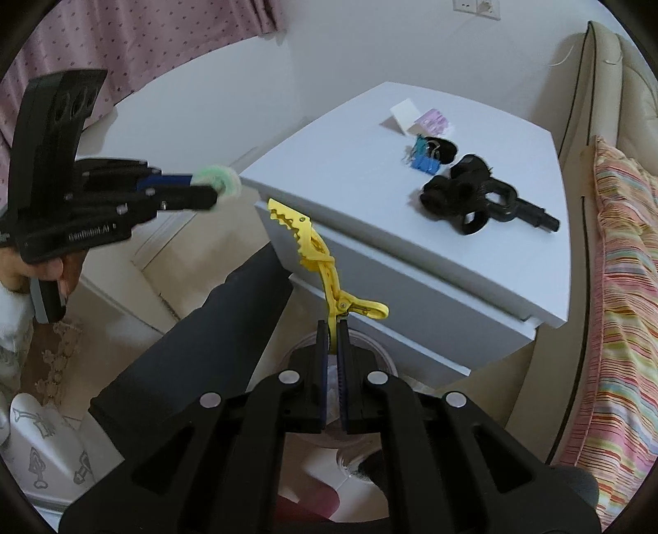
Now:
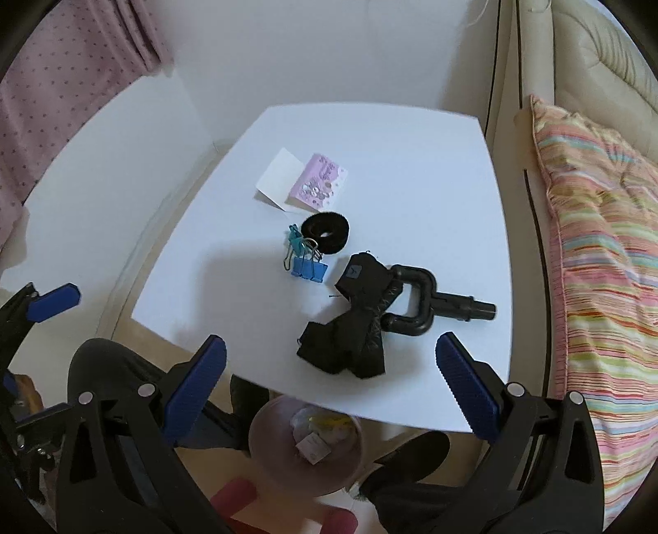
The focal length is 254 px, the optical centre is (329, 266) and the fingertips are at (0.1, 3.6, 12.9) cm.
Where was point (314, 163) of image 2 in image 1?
[432, 113]
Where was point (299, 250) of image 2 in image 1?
[421, 151]
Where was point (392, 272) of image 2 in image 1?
[489, 176]
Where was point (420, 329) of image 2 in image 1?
[507, 214]
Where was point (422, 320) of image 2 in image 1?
[509, 208]
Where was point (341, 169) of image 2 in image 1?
[450, 124]
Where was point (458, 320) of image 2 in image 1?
[530, 224]
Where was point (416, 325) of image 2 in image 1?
[505, 210]
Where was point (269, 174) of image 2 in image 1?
[397, 109]
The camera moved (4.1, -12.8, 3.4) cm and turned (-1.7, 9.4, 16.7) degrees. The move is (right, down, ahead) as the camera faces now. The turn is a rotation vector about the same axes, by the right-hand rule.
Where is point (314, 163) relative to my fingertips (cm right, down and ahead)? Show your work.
Match in image 1: (432, 113)
Lens distortion: too large to triangulate
Estimated depth ≈ 23.2 cm
Right of the camera ≈ -1.4 cm
Down from the camera ≈ -10.0 cm
From the fingertips = (right, down, depth) - fingertips = (-1.4, -10.0, 23.2) - (0.1, 3.6, 12.9) = (-1.5, -13.6, 10.3) cm
Between the fingers? no
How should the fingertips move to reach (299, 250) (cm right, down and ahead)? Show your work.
Match in image 1: (421, 151)
Lens distortion: too large to triangulate
Estimated depth ≈ 19.5 cm
Right of the camera = (x - centre x) × depth / focal length = (299 - 329) × 19.5 / 254 = -2.3 cm
Down from the camera = (y - centre y) × depth / focal length = (250 - 266) × 19.5 / 254 = -1.2 cm
From the fingertips = (right, down, depth) - fingertips = (-2.3, -1.2, 19.5) - (0.1, 3.6, 12.9) = (-2.4, -4.8, 6.6) cm
Between the fingers? no
